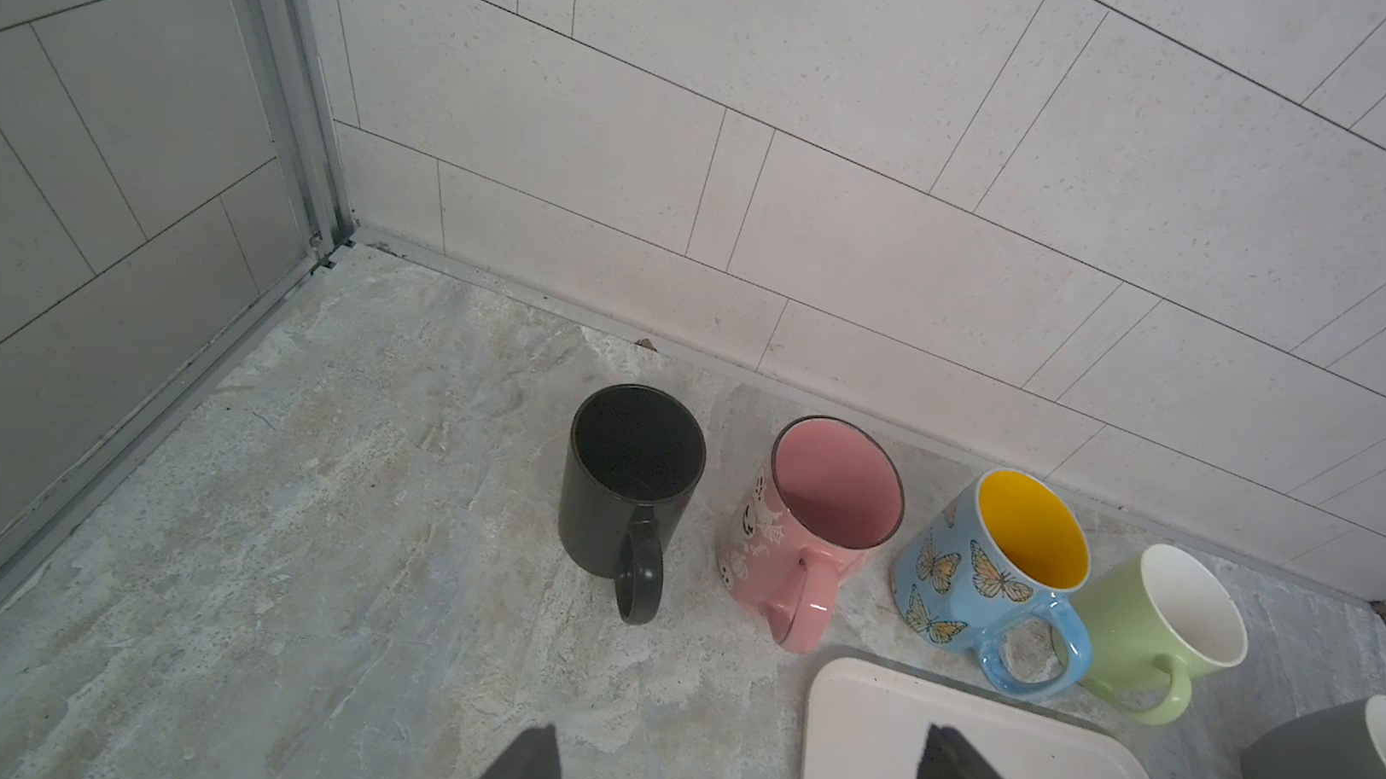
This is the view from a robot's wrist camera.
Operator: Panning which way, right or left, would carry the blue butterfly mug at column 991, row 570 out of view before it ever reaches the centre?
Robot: left
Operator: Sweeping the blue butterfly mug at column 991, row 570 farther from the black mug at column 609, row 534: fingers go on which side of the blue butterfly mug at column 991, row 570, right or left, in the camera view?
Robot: left
